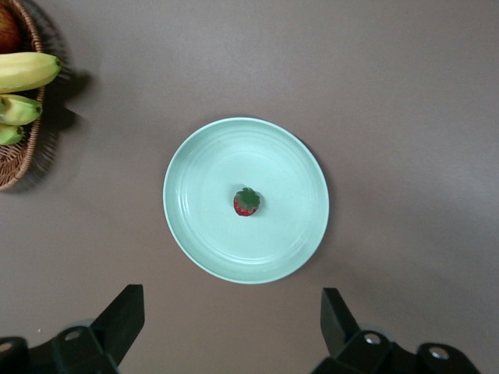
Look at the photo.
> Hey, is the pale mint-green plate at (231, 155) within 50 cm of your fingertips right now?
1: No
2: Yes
2
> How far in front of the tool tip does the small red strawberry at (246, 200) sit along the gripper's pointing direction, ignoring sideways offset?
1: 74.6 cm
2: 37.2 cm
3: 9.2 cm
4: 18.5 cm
4
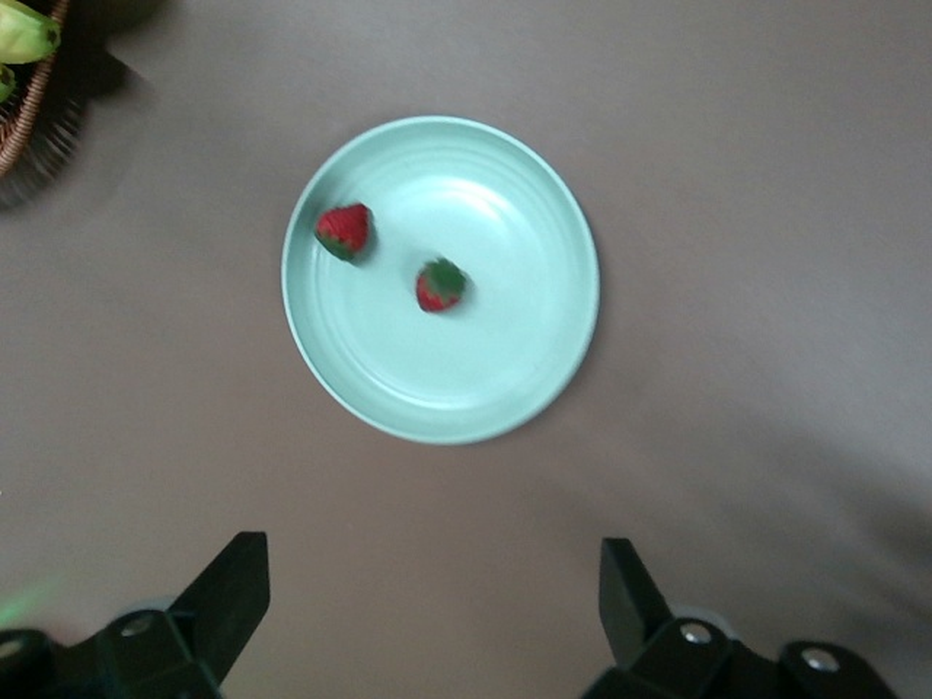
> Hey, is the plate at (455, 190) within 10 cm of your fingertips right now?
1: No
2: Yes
1
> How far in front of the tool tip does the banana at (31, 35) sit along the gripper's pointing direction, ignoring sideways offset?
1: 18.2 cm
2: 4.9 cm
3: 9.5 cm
1
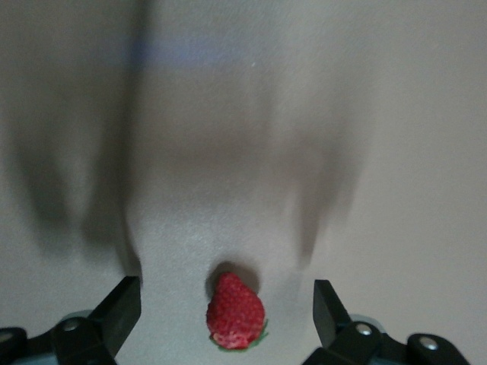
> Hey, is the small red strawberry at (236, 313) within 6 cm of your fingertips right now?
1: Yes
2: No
1
